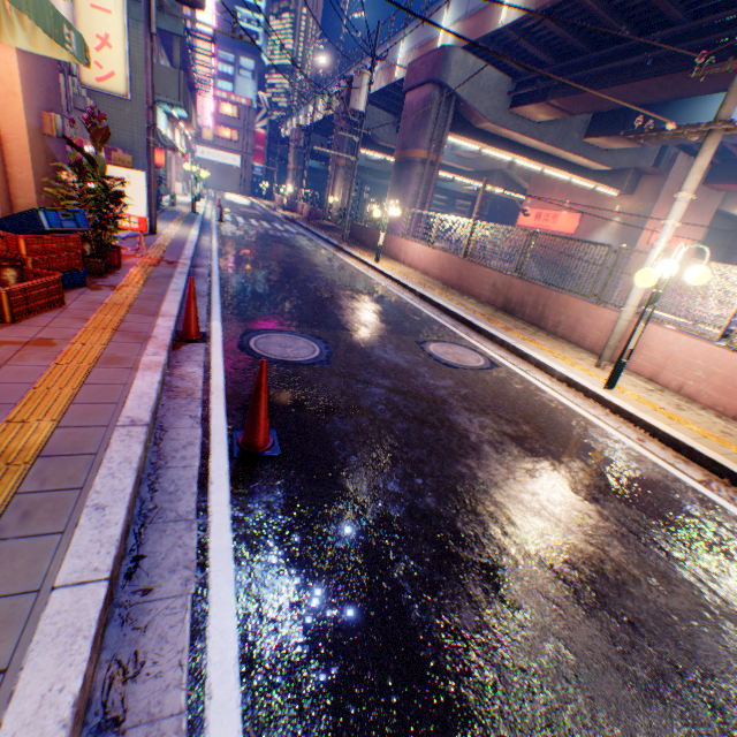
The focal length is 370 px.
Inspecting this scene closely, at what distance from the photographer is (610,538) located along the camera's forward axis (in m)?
3.19

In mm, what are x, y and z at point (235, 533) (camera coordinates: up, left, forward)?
(-1115, 897, 2486)

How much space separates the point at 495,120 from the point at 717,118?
15662 mm

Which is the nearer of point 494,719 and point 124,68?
point 494,719

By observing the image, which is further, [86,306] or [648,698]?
[86,306]

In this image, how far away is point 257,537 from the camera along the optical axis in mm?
2496

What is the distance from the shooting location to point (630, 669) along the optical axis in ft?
7.18

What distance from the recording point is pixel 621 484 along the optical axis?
4.02 meters

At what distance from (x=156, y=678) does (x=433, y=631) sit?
1438 millimetres

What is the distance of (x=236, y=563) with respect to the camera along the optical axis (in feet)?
7.53

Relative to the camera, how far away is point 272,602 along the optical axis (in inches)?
83.5

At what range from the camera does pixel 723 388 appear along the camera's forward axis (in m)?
6.04

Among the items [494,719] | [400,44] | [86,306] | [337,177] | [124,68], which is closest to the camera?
[494,719]

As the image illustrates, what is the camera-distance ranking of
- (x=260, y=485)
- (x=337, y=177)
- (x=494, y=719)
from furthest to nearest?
(x=337, y=177) > (x=260, y=485) > (x=494, y=719)

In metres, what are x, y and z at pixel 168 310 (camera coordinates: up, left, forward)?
(0.86, 2.95, 5.45)

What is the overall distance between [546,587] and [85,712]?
265 cm

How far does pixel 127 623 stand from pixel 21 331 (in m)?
3.72

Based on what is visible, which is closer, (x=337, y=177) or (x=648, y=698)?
(x=648, y=698)

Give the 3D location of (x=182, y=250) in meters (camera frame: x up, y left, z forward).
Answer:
(3.08, 4.85, 9.60)

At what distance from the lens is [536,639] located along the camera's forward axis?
2236 millimetres

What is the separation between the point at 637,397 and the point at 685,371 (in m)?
1.32

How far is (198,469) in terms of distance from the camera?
2943 mm

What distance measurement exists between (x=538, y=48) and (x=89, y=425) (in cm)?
2080
